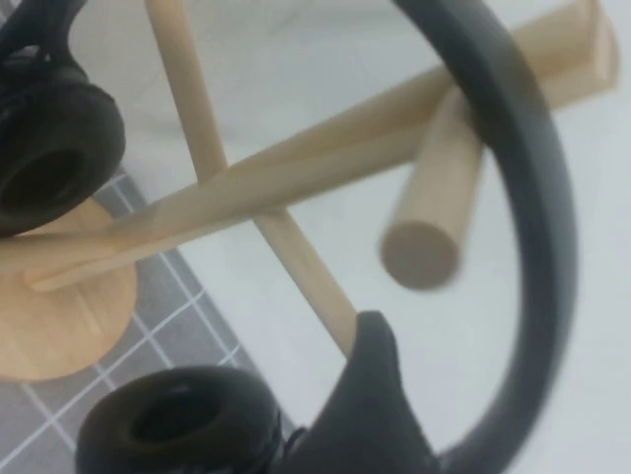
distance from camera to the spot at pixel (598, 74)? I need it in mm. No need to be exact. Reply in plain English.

Depth: 108 mm.

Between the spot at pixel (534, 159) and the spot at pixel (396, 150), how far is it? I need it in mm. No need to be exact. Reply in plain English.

Around 51 mm, point to point.

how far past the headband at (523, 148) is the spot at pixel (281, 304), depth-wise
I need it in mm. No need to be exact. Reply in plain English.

Approximately 323 mm.

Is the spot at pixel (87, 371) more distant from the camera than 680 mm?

No

